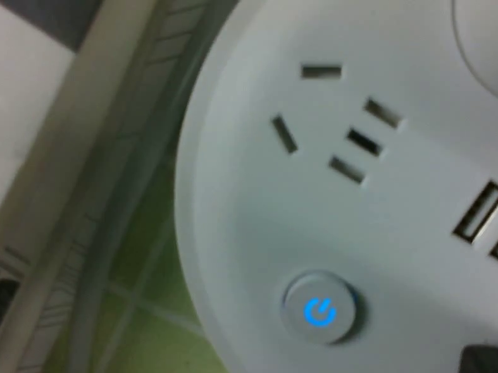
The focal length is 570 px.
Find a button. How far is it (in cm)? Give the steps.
Pixel: (318, 313)
Edge pixels: (285, 297), (354, 317)
Apparent size = sqrt((354 - 285)^2 + (317 - 297)^2) = 72 px
True size ≈ 1.5 cm
Distance = focal length * true size / apparent size = 570 * 1.5 / 72 = 11.9 cm
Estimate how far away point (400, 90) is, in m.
0.110
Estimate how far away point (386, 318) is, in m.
0.122
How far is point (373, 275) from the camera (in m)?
0.120
